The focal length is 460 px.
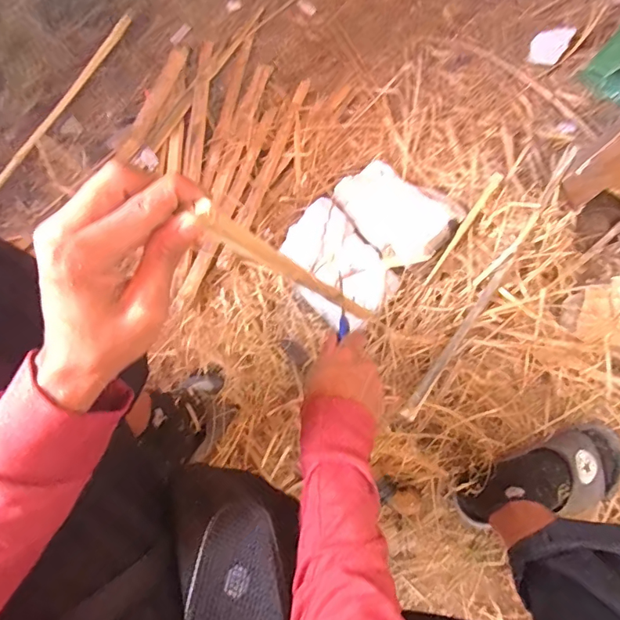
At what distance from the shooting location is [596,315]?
742mm

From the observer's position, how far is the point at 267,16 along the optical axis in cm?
101.5

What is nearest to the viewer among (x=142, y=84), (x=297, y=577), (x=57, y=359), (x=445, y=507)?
(x=57, y=359)

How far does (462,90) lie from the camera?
94.5 cm

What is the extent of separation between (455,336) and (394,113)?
476mm

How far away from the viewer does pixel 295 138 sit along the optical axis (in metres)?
0.883

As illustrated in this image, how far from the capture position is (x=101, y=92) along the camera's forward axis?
3.069 ft

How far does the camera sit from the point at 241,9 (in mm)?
1029

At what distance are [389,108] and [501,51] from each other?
0.295 m

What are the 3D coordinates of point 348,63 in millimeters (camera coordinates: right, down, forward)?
(82, -521, 972)

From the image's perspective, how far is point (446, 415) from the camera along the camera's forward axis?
28.41 inches

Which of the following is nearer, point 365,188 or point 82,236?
point 82,236

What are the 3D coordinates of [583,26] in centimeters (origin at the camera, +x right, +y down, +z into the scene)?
(57.9, -60.0, 97.2)

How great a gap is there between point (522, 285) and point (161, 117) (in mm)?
738

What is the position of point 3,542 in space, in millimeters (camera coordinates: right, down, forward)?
(-184, 140, 276)

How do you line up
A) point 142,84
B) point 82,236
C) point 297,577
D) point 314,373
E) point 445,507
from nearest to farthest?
point 82,236 → point 297,577 → point 314,373 → point 445,507 → point 142,84

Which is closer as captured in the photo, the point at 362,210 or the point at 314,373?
the point at 314,373

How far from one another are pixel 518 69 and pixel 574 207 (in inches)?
15.11

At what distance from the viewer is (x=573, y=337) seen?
0.715 metres

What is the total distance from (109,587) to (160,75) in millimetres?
938

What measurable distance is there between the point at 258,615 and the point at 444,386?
0.457 m

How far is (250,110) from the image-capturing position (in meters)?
0.920

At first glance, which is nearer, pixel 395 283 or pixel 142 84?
pixel 395 283
